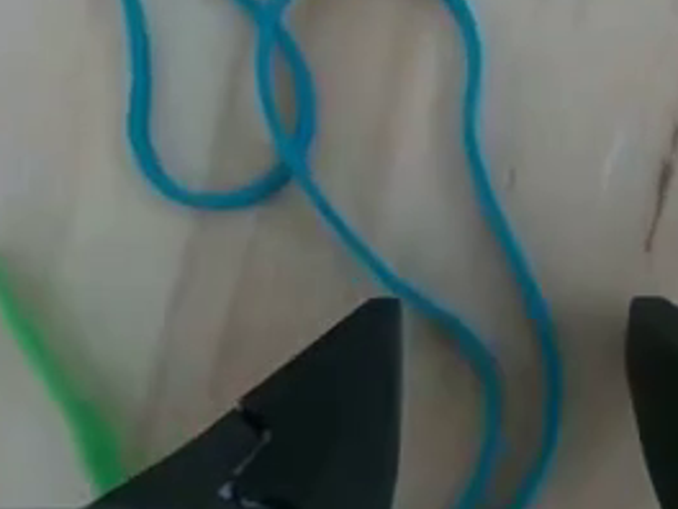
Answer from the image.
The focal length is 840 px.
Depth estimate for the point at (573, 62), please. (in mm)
approximately 111 millimetres

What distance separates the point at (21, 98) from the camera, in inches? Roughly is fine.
approximately 5 inches

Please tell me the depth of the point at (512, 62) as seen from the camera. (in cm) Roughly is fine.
approximately 11 centimetres

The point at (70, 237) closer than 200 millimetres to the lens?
yes

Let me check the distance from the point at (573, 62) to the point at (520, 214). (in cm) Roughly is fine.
approximately 2 centimetres

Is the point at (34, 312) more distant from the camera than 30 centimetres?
no

